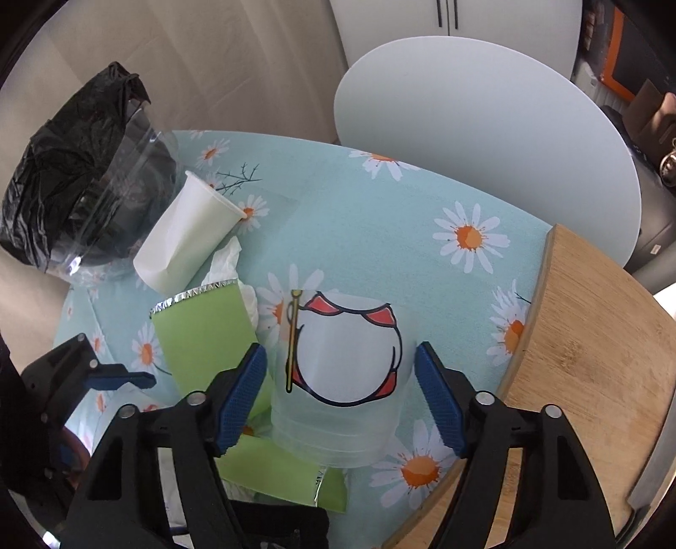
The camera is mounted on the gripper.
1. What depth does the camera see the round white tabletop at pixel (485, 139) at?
Around 21.0cm.
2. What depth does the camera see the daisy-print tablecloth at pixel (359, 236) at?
Around 18.0cm.
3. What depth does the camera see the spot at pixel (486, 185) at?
Around 23.8cm.
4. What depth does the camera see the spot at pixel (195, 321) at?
Around 12.8cm.
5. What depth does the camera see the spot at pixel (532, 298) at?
Around 13.6cm.
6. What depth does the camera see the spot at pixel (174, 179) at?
Around 23.5cm.
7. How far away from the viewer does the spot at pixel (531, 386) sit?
It's about 10.5cm away.
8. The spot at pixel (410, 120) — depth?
24.9cm.
